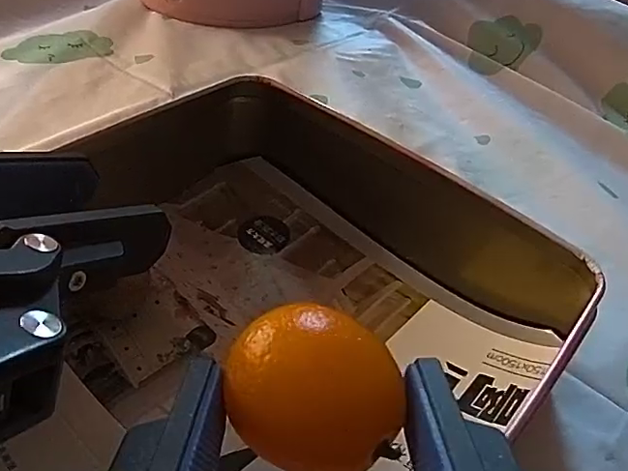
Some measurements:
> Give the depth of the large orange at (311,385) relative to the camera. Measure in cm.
10.7 cm.
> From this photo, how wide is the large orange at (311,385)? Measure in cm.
3.6 cm.
